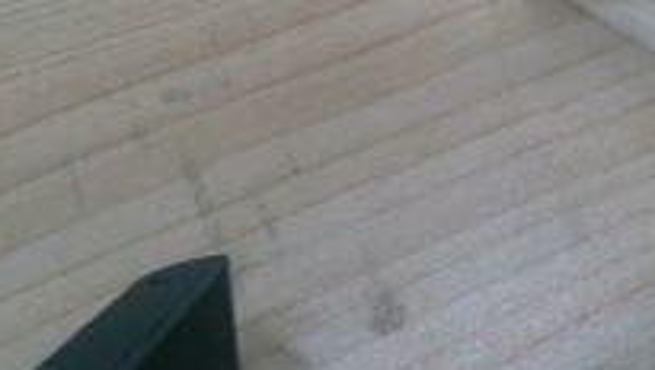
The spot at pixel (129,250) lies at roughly thirteen centimetres from the camera.
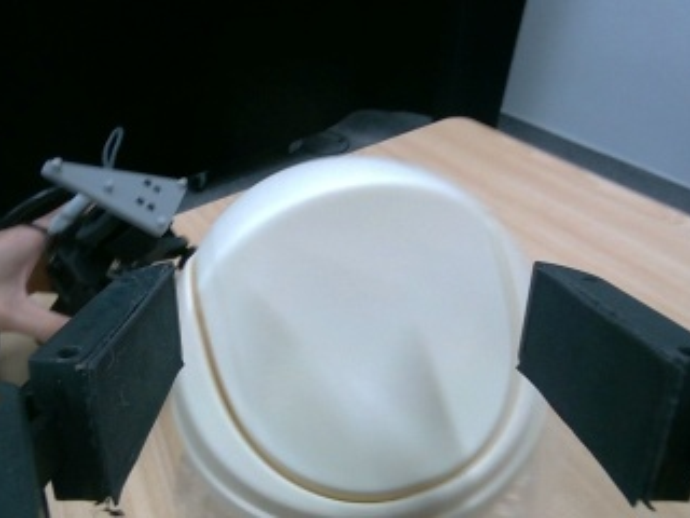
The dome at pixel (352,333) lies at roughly thirteen centimetres from the camera.
